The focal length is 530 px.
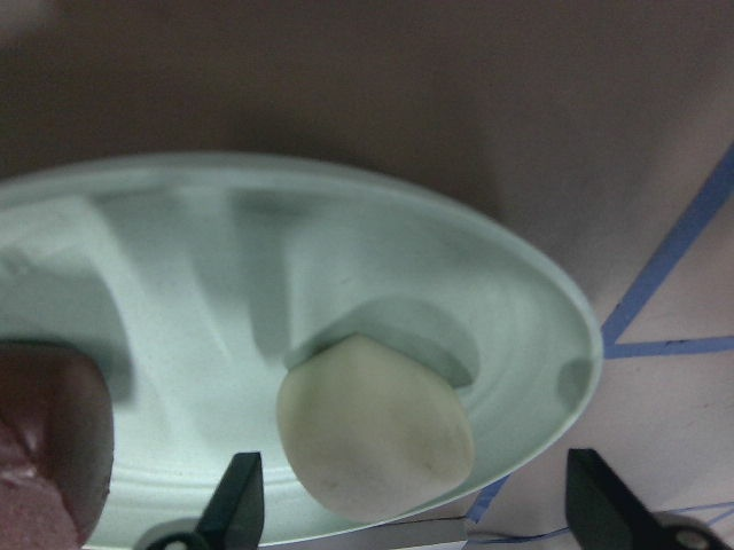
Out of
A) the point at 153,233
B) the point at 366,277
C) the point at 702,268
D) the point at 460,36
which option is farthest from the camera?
the point at 702,268

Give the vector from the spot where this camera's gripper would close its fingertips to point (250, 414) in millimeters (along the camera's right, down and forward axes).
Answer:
(-53, -11, 20)

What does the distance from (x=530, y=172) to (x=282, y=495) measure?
17.1cm

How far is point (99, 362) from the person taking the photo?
5.79 inches

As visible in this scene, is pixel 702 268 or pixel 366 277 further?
pixel 702 268

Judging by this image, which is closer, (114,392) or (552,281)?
(552,281)

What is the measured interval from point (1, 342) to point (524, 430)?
0.158m

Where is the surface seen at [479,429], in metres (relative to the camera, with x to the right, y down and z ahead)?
(0.039, 0.057, 0.194)

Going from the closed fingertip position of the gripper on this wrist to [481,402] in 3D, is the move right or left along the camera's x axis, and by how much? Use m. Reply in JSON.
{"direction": "right", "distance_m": 0.027}

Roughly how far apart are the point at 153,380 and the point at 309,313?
54 millimetres

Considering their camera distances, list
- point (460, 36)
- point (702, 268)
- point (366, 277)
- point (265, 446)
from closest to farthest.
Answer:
point (460, 36) → point (366, 277) → point (702, 268) → point (265, 446)

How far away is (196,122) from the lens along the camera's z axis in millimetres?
99

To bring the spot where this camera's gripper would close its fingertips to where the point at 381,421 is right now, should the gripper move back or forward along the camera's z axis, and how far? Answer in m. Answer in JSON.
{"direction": "back", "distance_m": 0.018}

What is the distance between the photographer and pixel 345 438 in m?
0.140

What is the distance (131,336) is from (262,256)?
0.046 meters

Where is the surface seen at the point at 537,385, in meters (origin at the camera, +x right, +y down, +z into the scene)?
(0.052, 0.035, 0.166)

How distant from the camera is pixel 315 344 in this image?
0.155 meters

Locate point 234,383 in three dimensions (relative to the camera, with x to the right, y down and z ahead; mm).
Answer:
(-43, 34, 165)

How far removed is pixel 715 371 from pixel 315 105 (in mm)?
203

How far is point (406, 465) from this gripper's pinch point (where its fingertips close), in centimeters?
2.0

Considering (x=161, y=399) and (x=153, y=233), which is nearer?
(x=153, y=233)

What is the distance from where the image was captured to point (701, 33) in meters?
0.099

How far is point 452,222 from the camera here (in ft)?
0.336

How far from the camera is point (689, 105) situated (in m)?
0.111

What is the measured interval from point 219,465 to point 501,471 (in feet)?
0.354

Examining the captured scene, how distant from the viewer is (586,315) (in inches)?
4.69

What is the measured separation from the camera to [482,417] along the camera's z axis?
0.191 meters
